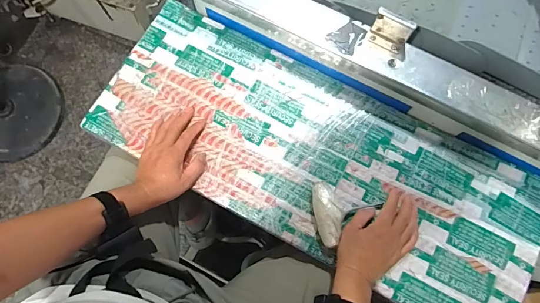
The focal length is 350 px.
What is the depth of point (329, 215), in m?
0.59
